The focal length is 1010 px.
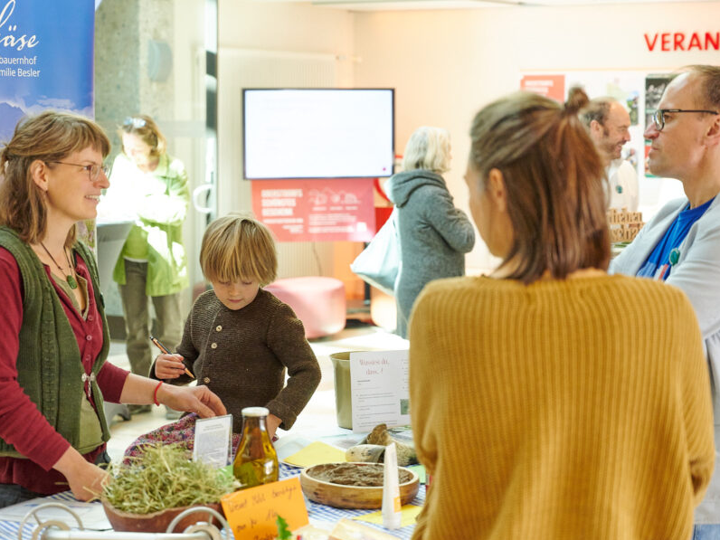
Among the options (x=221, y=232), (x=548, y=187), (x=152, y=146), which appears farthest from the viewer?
(x=152, y=146)

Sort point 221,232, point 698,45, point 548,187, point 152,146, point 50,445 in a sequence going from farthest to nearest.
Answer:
point 698,45 → point 152,146 → point 221,232 → point 50,445 → point 548,187

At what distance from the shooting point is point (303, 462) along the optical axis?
233cm

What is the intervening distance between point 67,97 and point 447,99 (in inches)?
289

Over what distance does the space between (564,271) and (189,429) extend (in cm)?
122

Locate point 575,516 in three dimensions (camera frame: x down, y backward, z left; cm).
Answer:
(30, -125, -26)

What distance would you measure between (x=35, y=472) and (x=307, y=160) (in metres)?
6.15

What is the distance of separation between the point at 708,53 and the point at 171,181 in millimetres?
6308

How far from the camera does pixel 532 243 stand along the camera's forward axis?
123 cm

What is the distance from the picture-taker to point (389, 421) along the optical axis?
2620 mm

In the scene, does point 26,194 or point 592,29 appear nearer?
point 26,194

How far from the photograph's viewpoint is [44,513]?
1950mm

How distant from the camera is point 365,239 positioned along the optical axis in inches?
323

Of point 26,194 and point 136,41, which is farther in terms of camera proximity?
point 136,41

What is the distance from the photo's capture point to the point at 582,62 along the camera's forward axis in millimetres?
10356

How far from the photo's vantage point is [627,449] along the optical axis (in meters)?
1.23

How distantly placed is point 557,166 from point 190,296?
17.9 feet

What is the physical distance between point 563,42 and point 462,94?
1137 mm

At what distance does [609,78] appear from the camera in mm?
10253

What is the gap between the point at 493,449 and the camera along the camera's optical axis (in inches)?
48.8

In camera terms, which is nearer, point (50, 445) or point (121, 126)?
point (50, 445)

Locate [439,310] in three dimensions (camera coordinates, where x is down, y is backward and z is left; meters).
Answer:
(0.05, -1.23, -0.10)

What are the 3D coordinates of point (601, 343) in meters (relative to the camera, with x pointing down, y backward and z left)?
(0.09, -1.19, -0.28)
